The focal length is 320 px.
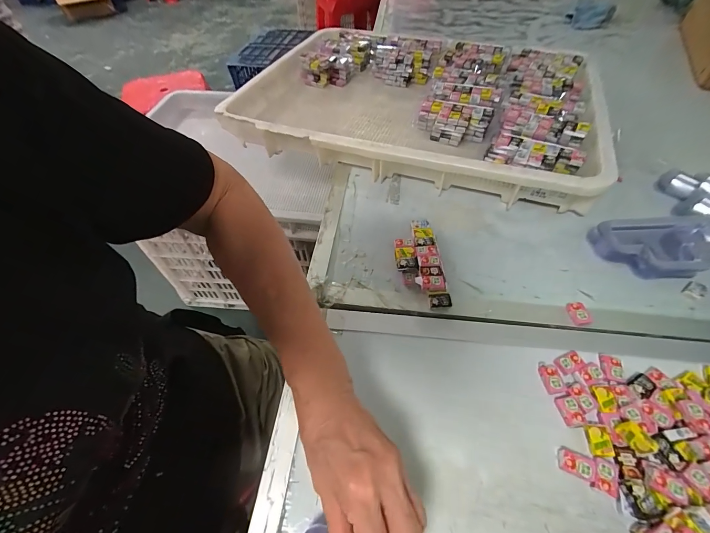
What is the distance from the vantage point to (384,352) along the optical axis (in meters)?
0.347

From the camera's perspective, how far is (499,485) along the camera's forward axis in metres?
0.273

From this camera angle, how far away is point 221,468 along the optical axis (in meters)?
0.337

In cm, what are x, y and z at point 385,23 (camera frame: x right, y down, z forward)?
(9.9, -79.4, 104.0)

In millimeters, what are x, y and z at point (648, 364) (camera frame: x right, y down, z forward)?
(305, 102, 329)

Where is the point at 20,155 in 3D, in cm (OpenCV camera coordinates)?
(-24.1, -8.0, 22.8)

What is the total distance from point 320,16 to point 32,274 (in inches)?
79.88

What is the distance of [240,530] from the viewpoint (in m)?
0.367

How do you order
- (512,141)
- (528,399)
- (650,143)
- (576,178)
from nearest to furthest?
(528,399) < (576,178) < (512,141) < (650,143)

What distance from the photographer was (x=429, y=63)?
0.659 metres

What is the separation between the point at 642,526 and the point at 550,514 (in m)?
0.067

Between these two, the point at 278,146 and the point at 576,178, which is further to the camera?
the point at 278,146

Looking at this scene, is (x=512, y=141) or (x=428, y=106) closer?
(x=512, y=141)

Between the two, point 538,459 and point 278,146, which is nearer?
point 538,459

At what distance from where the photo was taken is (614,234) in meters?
0.410

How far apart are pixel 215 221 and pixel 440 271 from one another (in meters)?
0.254

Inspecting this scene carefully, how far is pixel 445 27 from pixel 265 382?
3.562ft

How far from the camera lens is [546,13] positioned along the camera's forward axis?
1013 millimetres

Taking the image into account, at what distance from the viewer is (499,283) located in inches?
15.65

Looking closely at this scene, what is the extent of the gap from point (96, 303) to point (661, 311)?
1.970 ft

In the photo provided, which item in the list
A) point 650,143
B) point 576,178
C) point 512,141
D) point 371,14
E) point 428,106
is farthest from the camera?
point 371,14

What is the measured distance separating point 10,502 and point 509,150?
568 millimetres

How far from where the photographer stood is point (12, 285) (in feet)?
0.865
